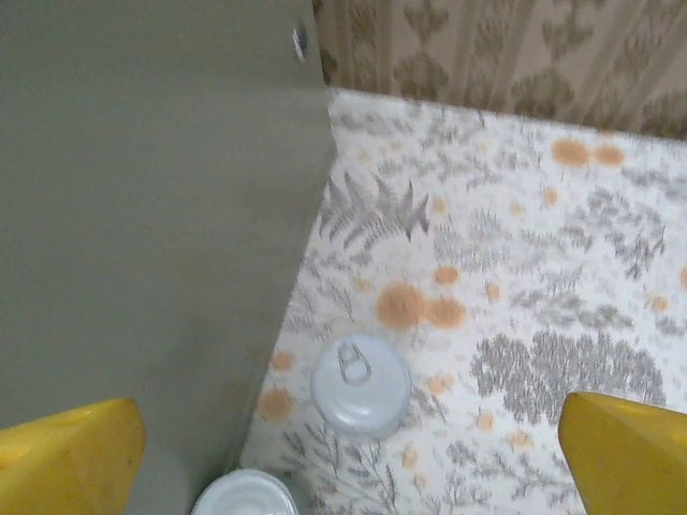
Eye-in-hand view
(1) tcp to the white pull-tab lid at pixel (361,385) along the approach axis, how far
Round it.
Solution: approx. 7 in
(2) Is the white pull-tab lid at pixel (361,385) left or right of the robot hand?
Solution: right
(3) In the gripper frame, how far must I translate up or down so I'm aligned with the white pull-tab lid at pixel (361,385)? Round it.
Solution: down: 6 in
